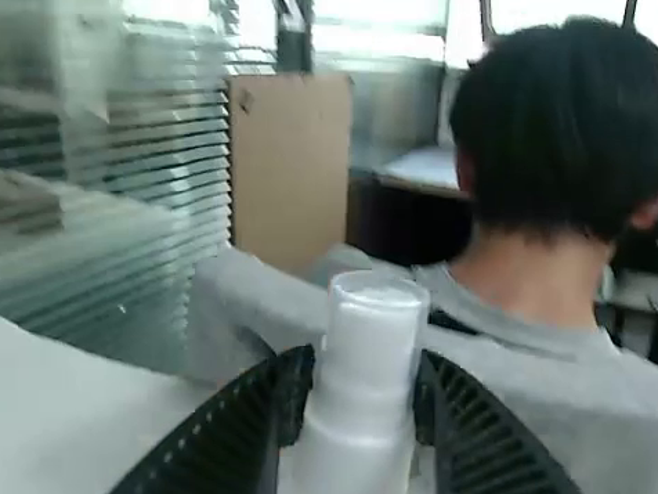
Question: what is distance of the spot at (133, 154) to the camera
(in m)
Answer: It's 0.928 meters away.

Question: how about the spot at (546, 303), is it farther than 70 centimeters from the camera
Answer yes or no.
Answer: no

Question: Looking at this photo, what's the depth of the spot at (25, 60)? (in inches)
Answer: Close to 30.2 inches.

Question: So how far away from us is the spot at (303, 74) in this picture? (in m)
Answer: Around 1.177 meters.

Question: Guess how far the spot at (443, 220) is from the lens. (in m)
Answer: Estimated at 1.712 meters.

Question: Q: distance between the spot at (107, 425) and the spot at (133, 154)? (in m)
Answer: approx 0.454 meters

